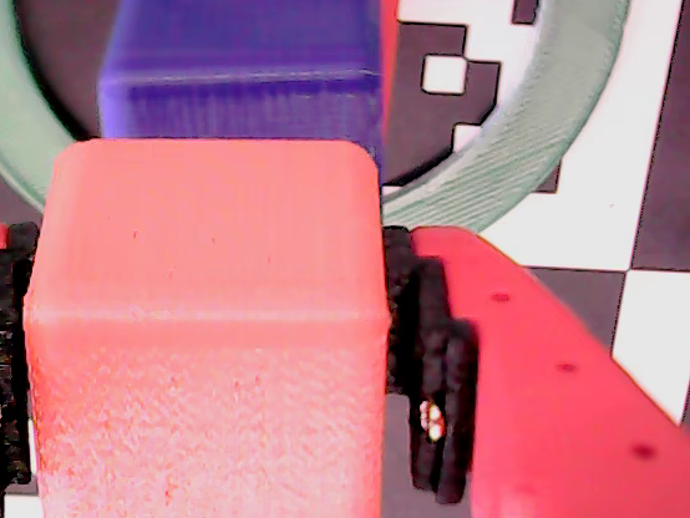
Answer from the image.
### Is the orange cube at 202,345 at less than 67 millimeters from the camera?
no

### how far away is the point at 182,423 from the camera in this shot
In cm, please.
about 10.1 centimeters

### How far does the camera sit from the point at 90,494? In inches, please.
about 4.1 inches

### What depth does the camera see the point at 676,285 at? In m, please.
about 0.227 meters

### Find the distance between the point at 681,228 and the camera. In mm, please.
about 220 millimeters

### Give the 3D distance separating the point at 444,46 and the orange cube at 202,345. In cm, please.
about 13.5 centimeters

